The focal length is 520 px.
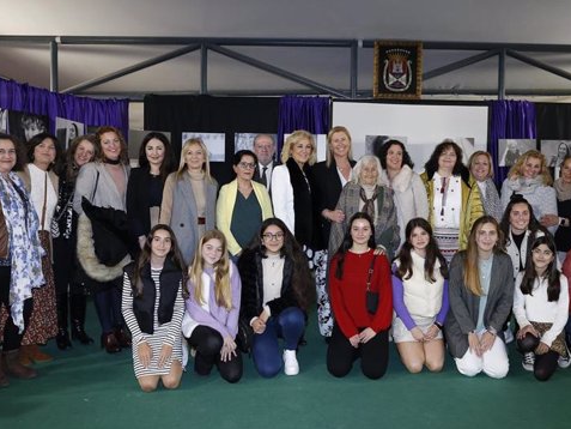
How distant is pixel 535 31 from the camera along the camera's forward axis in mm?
5356

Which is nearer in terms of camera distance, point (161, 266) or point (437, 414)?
point (437, 414)

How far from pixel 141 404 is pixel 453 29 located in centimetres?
465

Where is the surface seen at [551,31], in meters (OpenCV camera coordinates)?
(2.81, -1.93, 5.32)

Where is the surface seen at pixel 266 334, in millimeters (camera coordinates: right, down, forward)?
(-125, 812, 3519)

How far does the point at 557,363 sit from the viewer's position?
3309 mm

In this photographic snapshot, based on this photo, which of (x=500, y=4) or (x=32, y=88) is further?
(x=32, y=88)

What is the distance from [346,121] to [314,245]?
2.29m

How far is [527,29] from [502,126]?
1090 mm

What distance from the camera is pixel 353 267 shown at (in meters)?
3.58

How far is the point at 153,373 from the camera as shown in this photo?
3.15 m

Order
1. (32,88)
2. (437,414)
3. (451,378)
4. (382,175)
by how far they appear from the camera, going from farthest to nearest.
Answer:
(32,88), (382,175), (451,378), (437,414)

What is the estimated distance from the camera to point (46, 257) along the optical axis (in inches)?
148

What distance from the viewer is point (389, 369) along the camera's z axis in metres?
3.50

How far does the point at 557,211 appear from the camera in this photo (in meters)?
4.19

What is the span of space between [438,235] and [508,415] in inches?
62.6

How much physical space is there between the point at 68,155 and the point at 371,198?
2278 millimetres

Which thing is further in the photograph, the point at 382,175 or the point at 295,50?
the point at 295,50

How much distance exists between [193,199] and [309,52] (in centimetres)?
334

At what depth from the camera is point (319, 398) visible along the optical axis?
9.83 feet

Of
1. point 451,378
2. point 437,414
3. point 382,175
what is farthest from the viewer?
point 382,175

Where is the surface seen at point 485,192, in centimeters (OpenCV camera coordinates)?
(164, -18, 415)

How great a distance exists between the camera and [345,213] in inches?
151
